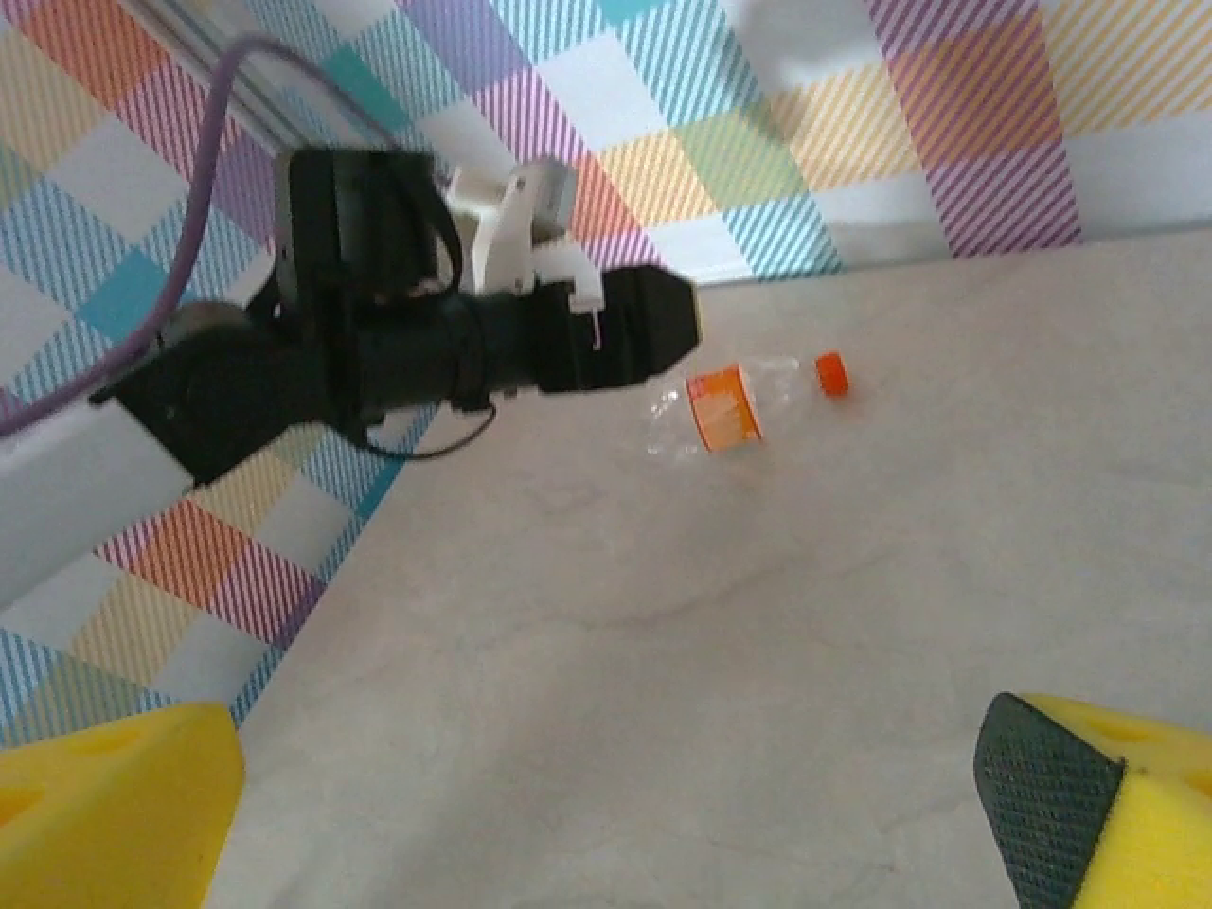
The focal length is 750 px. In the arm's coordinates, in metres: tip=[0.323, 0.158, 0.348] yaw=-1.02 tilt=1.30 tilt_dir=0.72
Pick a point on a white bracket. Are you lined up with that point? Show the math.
White bracket: at (517, 205)
Where the gripper would land, going straight down: below the image
Offset right in the image: about -0.087 m
Offset up in the image: about 0.335 m
Image right, in the arm's axes = (cos(yaw), sin(yaw)) = (cos(-1.02), sin(-1.02)) = (0.523, -0.852)
Image up, in the arm's axes = (-sin(yaw), cos(yaw)) = (0.852, 0.523)
Move = offset right * image right + offset up * image up = -0.087 * (0.523, -0.852) + 0.335 * (0.852, 0.523) = (0.240, 0.249) m
Target = tip + move = (0.323, 0.158) + (0.240, 0.249) = (0.563, 0.407) m
Distance to move = sqrt(0.240^2 + 0.249^2) = 0.346 m
Lined up (within 0.02 m)? 0.346 >= 0.02, so no
